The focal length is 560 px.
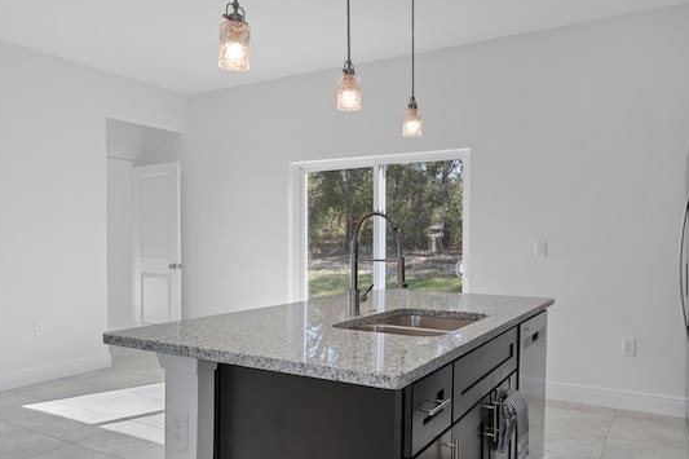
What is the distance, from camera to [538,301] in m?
2.78

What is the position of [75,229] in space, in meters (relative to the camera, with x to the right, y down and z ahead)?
(-2.34, 0.00, 4.88)

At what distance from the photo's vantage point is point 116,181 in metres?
6.61

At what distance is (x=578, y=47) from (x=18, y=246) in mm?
4513

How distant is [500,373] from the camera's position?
2106mm

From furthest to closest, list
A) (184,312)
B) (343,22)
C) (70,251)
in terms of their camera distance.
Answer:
(184,312), (70,251), (343,22)

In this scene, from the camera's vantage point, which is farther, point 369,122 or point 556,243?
point 369,122

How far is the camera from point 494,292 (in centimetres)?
428

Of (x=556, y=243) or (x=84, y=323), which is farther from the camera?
(x=84, y=323)

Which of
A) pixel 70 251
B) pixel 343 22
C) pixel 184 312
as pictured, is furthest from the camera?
pixel 184 312

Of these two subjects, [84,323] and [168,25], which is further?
[84,323]

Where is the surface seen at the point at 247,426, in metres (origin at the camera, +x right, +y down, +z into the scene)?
(-0.28, 0.56, 1.59)

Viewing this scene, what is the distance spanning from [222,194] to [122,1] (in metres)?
2.38

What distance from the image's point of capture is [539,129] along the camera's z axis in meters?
4.15

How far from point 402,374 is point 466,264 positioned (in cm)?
334

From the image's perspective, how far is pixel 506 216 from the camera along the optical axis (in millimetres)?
4272

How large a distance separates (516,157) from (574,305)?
46.0 inches

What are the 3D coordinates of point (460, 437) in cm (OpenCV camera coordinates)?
(35, 63, 169)

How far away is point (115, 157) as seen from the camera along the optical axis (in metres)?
6.25

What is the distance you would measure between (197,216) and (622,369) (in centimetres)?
421

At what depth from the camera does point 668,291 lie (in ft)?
12.2

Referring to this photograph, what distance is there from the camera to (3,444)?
3172 millimetres

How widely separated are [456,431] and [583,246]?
274 cm
